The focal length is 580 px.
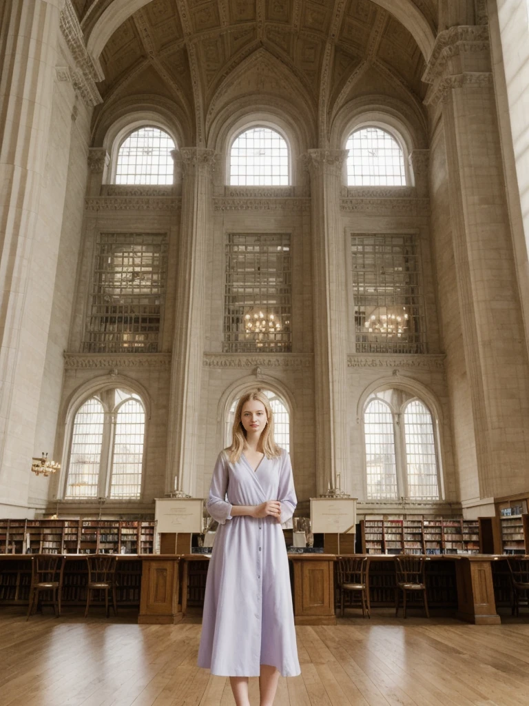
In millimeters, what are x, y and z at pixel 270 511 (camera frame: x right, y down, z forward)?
(27, 745, 2707)

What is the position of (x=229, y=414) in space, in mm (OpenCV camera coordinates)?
(-1065, 1830, 17312)

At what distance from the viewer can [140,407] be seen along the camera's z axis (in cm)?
1739

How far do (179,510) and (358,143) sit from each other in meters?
13.9

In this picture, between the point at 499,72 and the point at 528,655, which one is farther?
the point at 499,72

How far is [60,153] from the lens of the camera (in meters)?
14.7

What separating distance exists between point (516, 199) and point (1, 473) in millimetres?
10739

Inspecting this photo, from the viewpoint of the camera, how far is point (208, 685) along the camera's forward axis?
4.38 m

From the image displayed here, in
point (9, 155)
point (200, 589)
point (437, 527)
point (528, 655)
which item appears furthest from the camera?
point (437, 527)

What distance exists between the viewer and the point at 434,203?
60.1ft

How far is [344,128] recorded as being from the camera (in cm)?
1995

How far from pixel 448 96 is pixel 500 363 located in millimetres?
6936

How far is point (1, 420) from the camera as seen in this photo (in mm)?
10203

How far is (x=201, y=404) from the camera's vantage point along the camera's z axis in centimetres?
1689

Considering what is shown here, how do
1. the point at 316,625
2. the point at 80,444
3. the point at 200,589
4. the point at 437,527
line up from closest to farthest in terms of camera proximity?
the point at 316,625
the point at 200,589
the point at 437,527
the point at 80,444

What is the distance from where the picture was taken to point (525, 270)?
9.80 meters

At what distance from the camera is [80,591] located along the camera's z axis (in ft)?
31.7

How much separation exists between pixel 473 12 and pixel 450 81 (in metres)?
1.91

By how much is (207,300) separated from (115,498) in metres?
6.50

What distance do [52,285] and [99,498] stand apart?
6155mm

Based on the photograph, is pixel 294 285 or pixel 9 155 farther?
pixel 294 285

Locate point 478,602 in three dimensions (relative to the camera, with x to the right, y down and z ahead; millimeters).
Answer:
(2901, 3378, 7824)

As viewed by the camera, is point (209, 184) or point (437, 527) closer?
point (437, 527)
